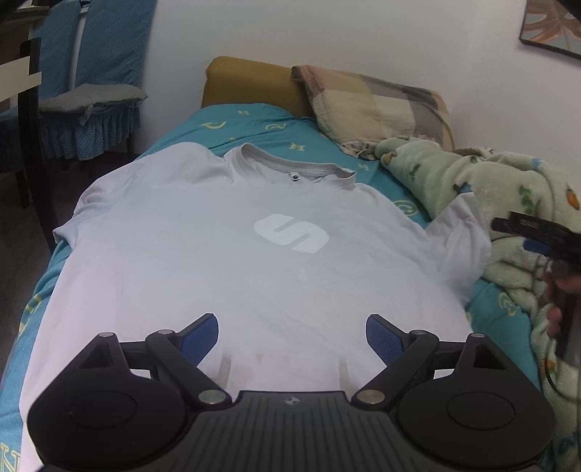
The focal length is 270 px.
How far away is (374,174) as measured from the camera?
693 millimetres

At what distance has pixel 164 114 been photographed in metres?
0.998

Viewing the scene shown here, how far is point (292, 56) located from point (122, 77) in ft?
2.391

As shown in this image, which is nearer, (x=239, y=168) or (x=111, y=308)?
(x=111, y=308)

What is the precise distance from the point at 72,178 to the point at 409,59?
1657 mm

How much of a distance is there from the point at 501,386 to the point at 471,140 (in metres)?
1.265

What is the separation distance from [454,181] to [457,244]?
0.164 meters

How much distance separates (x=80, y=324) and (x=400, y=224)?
0.482 metres

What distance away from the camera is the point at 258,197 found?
0.404m

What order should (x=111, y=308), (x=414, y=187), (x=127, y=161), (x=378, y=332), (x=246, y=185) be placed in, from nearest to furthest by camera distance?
1. (x=378, y=332)
2. (x=111, y=308)
3. (x=246, y=185)
4. (x=414, y=187)
5. (x=127, y=161)

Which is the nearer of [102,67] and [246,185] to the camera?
[246,185]

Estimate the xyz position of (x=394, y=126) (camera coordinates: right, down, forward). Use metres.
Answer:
(0.353, -0.438, 0.829)

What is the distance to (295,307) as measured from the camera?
26.0cm

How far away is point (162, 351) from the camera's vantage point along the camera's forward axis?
0.079 m

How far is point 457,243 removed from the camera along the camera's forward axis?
1.412 ft

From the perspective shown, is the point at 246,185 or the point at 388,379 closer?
the point at 388,379

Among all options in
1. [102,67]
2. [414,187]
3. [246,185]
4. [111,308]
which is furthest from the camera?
[102,67]

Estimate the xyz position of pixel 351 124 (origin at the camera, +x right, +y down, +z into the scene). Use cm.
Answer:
(18.0, -39.8, 76.5)

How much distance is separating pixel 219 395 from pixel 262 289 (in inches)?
8.23

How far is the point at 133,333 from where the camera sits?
0.191m

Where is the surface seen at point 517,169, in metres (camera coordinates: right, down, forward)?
(0.474, -0.175, 0.408)

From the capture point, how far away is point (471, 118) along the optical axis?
924 millimetres

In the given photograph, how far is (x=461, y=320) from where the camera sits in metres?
0.328
